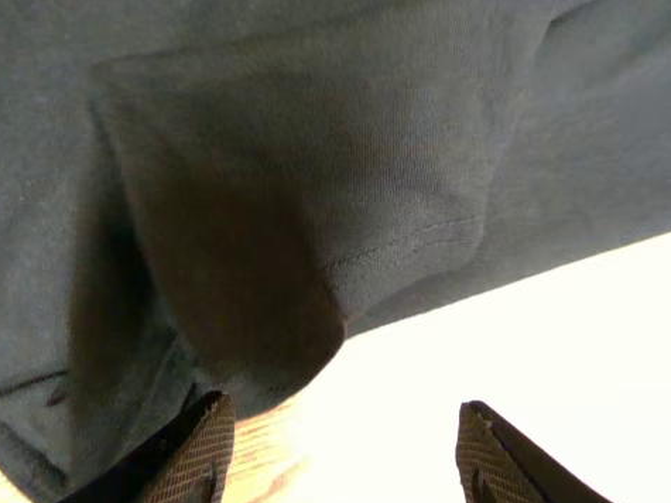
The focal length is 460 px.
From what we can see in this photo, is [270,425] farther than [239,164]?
Yes

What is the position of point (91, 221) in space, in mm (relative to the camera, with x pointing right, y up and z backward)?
(-81, 10, -154)

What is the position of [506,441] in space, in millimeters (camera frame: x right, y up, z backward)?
(27, -30, -71)

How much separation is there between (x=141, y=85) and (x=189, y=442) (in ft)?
0.372

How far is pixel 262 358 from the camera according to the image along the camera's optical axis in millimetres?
169

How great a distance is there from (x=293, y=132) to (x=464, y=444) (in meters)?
0.104

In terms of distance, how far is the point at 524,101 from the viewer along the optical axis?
149mm

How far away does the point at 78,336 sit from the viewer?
16.6cm

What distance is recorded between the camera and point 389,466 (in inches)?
7.54

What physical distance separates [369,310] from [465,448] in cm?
8.3

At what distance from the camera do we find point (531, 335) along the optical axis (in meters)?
0.175

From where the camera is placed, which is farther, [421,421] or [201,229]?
[421,421]

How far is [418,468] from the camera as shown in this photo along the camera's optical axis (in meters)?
0.192

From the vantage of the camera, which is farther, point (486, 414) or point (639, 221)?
point (639, 221)

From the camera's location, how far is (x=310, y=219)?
0.156 metres

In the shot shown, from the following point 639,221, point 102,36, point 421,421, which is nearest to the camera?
point 102,36

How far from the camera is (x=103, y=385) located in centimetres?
17.1

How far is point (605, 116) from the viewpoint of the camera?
0.496ft

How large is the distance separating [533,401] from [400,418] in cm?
5.5

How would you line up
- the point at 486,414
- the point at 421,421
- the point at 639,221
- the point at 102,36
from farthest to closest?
1. the point at 421,421
2. the point at 639,221
3. the point at 102,36
4. the point at 486,414

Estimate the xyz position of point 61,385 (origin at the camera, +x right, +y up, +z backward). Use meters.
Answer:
(-0.102, -0.050, -0.173)

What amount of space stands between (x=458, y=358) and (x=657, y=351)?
0.083 metres

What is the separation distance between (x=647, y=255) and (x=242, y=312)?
0.497 ft
